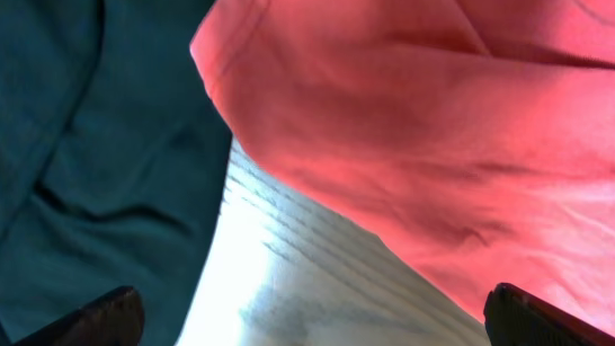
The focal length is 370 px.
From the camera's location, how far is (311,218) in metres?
0.201

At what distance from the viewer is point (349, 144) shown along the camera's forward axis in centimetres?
19.3

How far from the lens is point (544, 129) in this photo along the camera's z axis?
19.3 cm

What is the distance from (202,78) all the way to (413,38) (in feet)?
0.340

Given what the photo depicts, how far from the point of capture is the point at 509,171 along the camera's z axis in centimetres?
19.8

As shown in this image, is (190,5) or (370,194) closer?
(190,5)

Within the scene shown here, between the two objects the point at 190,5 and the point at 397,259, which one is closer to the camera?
the point at 190,5

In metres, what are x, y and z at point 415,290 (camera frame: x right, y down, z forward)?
(0.063, 0.069, 0.212)

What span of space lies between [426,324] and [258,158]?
0.140 m

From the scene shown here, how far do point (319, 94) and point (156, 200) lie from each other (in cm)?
10.1

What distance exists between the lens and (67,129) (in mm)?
186

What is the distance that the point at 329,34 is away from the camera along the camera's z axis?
0.172 m

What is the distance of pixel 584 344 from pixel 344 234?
5.60 inches

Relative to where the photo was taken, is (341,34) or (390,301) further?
(390,301)

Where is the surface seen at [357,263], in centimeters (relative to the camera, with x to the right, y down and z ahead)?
(2.9, 5.1, 20.7)

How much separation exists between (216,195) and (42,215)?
9.3cm

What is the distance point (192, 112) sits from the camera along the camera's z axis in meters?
0.181

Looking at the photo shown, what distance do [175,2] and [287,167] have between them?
0.093m

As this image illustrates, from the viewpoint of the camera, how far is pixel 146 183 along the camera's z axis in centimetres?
19.0

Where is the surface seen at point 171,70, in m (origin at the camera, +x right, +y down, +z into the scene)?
(-0.064, -0.048, 0.174)

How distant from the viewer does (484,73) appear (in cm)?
18.6
